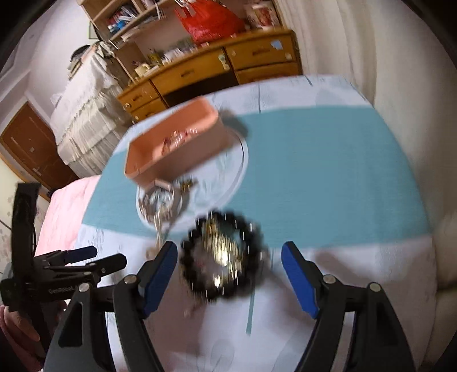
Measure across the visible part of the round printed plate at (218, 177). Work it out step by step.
Real span ≈ 13.4 cm
Edge pixels: (179, 215), (246, 145)
Span in the image = √((246 - 179)² + (215 - 145)²) = 97 px
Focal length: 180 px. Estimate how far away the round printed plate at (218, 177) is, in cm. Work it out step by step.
Depth = focal length × real span / span in the image = 180 × 13.4 / 97 = 24.9 cm
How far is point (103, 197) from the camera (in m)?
0.335
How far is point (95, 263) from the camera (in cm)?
13.1
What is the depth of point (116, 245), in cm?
23.9
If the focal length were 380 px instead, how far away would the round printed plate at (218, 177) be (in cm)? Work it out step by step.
Depth = focal length × real span / span in the image = 380 × 13.4 / 97 = 52.5 cm
